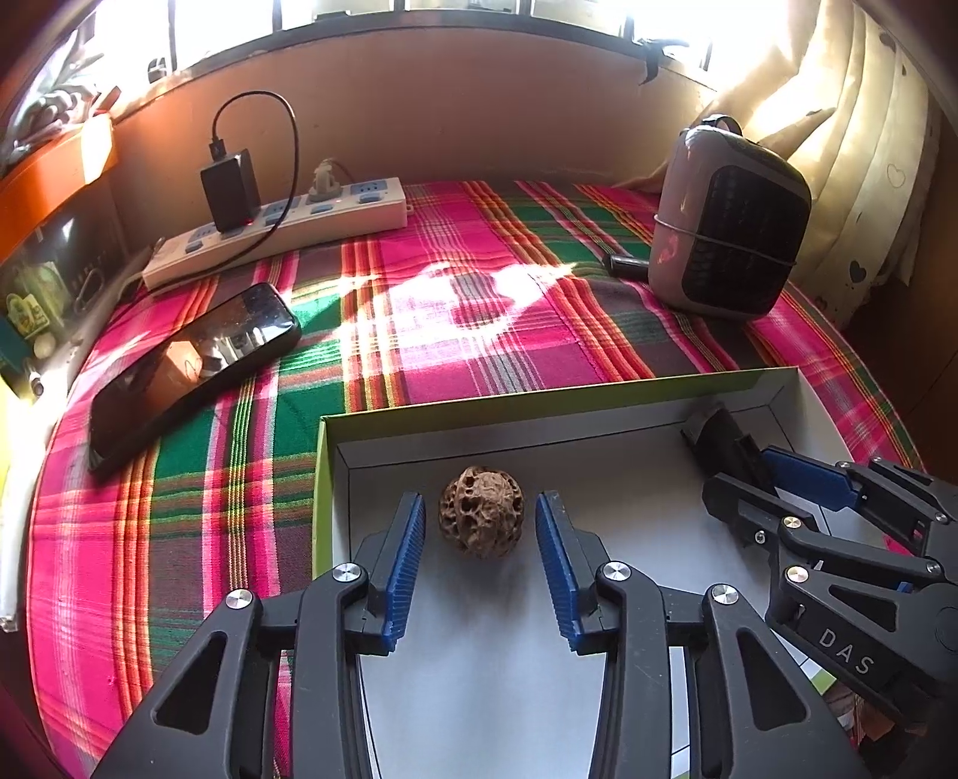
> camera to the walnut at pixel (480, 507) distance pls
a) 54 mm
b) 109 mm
b
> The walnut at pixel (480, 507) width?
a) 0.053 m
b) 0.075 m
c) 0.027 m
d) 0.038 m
c
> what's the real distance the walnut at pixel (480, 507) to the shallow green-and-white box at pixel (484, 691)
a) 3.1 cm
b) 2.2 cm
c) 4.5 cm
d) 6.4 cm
d
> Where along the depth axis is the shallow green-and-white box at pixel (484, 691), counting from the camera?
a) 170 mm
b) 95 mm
b
